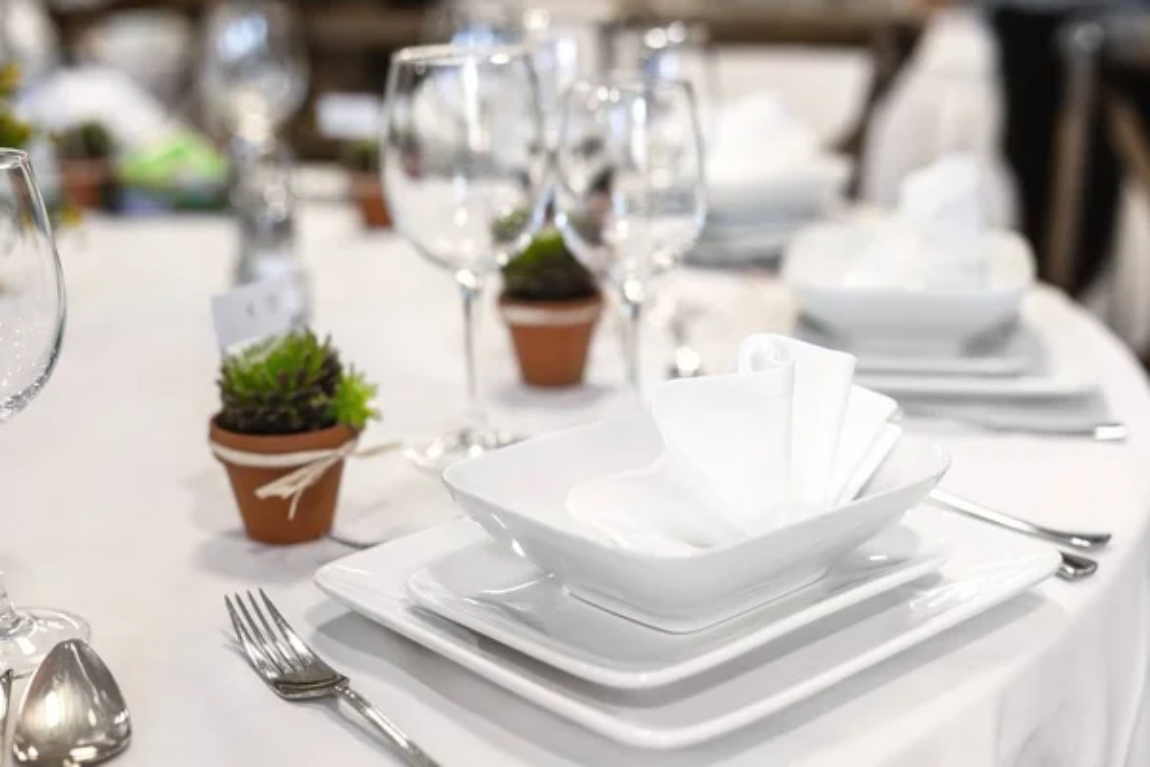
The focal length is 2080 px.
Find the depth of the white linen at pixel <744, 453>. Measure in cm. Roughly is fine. 93 centimeters.
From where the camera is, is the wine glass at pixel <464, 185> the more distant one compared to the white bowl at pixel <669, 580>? Yes.
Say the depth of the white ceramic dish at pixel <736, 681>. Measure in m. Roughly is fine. 0.90 meters.
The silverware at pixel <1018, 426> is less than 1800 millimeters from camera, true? Yes.
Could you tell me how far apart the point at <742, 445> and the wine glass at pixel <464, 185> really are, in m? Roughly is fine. 0.38 meters.
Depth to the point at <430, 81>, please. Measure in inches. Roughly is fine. 48 inches.
